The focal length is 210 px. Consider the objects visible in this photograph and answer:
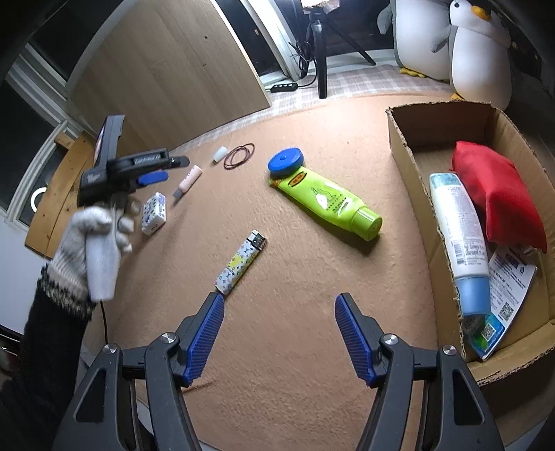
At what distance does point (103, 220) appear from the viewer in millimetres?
198

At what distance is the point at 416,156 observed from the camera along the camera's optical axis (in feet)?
0.670

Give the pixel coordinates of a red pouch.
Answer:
[496,194]

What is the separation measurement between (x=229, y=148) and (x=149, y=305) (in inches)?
12.49

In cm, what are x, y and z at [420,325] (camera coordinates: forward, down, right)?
(14.8, 7.5, 12.5)

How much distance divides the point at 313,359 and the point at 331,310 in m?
0.050

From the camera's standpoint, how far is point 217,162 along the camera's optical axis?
0.369 metres

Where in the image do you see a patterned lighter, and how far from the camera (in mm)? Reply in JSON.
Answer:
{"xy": [241, 262], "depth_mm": 242}

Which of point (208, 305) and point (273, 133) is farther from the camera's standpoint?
point (273, 133)

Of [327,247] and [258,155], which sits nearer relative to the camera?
[327,247]

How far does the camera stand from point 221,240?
0.283m

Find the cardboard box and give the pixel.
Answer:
(406, 139)

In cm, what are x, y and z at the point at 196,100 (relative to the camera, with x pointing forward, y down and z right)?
(38.3, -31.9, -18.7)

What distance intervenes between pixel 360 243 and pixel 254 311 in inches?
5.20

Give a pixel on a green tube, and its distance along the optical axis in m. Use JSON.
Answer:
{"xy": [326, 203], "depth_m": 0.221}

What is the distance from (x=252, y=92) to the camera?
0.362 meters

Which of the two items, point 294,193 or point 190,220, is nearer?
point 294,193

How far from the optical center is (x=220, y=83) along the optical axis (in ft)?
1.140

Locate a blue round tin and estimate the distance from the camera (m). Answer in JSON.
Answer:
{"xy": [286, 162], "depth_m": 0.265}

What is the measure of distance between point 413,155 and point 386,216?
94 millimetres

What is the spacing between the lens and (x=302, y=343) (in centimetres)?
18.7

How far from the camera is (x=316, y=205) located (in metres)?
0.227
